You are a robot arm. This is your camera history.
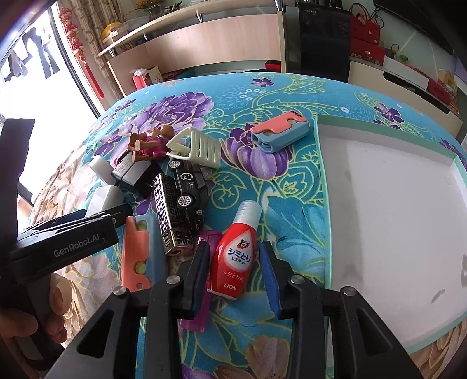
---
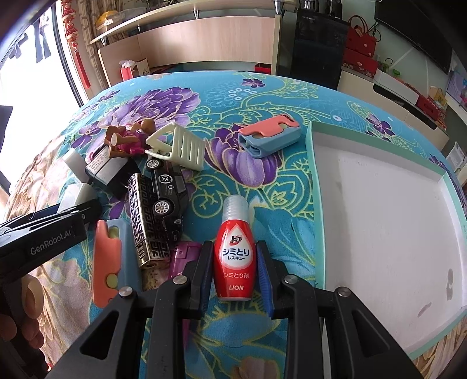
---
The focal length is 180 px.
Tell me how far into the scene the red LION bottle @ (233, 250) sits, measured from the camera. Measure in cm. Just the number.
10.5
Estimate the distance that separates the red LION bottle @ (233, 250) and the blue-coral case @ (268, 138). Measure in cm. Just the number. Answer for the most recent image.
11.8
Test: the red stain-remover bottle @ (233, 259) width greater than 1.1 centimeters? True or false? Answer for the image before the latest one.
True
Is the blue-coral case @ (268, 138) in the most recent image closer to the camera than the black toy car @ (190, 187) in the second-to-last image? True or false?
False
